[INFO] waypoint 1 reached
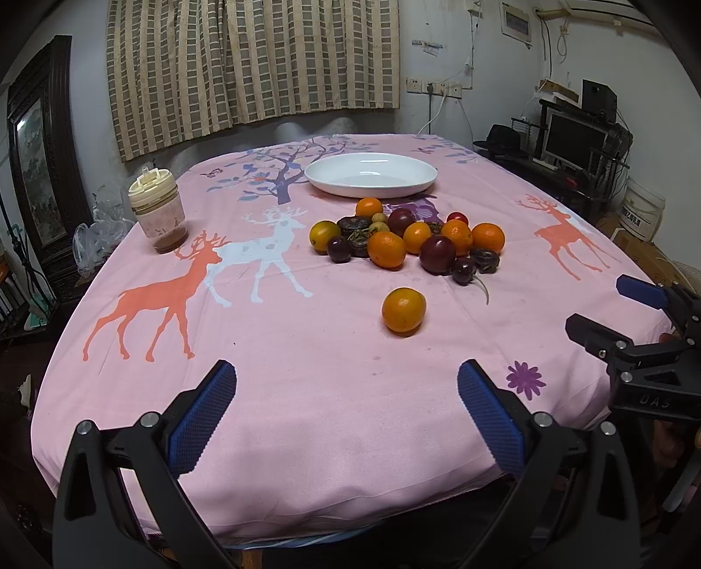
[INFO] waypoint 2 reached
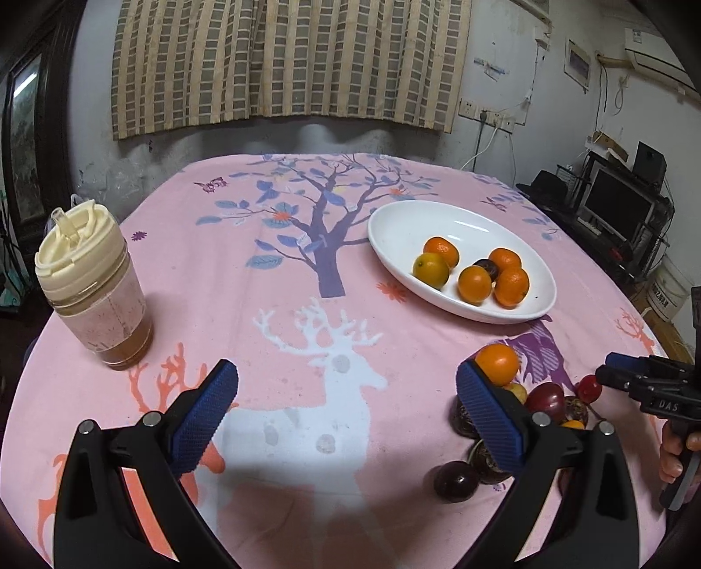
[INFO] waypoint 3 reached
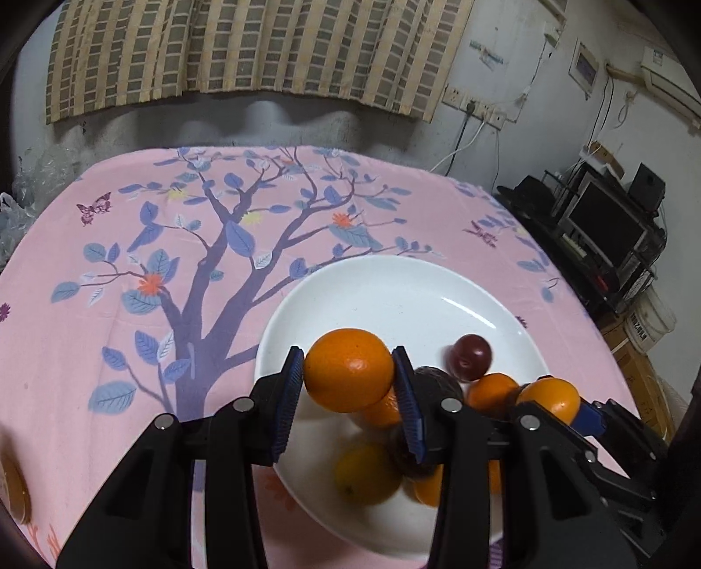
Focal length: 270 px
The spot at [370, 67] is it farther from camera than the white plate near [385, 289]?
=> Yes
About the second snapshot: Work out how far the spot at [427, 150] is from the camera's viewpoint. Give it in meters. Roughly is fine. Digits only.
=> 1.07
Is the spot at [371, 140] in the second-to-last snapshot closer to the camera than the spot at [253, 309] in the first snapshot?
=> No
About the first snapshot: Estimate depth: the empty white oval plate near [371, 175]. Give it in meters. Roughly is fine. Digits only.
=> 0.53
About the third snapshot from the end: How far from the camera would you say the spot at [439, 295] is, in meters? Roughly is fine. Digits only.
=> 0.26
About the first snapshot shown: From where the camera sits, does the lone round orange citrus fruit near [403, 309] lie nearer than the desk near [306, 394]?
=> No
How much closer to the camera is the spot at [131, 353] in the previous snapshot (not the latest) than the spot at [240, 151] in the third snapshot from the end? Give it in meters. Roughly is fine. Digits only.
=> 0.98
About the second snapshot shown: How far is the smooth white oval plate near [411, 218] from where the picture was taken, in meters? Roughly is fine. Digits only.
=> 0.38
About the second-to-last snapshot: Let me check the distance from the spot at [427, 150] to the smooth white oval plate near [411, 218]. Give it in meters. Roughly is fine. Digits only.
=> 0.89
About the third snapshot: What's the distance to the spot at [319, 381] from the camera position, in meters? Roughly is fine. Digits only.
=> 0.10
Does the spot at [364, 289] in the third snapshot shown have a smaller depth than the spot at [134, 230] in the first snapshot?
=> Yes
